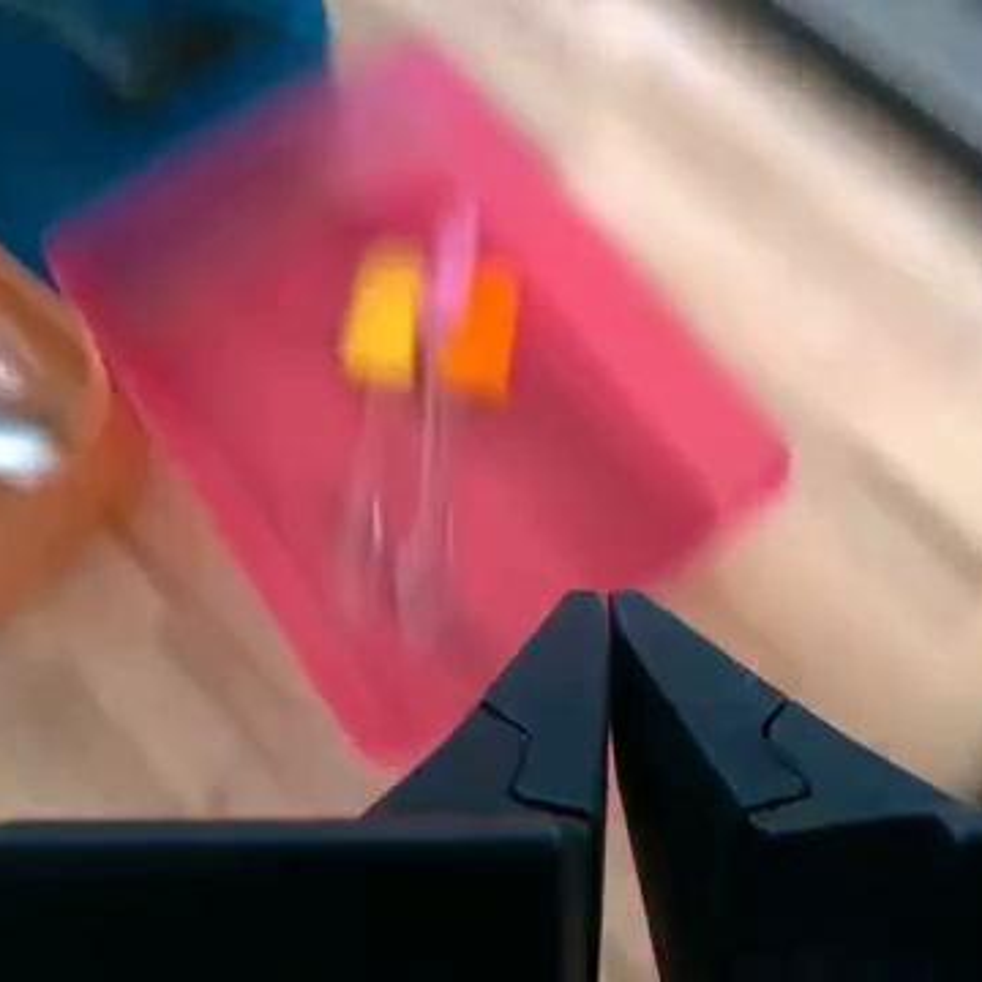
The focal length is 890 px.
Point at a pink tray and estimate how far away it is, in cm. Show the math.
Location: (628, 451)
Edge pixels: (211, 514), (598, 235)
Size in pixels = √((598 − 211)² + (514 − 235)²) = 477 px
Real size ≈ 20.9 cm
Depth = focal length × real size / size in pixels = 890 × 20.9 / 477 = 39.0 cm
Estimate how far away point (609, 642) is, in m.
0.090
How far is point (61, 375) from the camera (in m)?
0.404
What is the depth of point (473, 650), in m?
0.366
